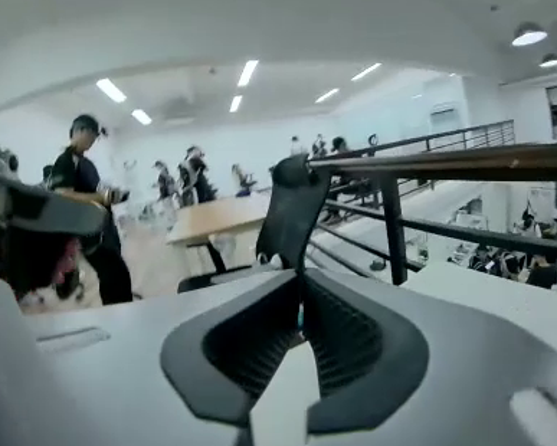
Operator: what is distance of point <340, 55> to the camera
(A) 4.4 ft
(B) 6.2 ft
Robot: B
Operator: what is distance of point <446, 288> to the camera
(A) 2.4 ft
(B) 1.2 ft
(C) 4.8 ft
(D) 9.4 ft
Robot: B
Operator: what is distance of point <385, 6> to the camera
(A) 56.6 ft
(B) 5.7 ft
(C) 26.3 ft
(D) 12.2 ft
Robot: B
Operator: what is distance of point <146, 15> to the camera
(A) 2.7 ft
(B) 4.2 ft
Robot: B
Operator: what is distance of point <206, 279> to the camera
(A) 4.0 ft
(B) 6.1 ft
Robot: A
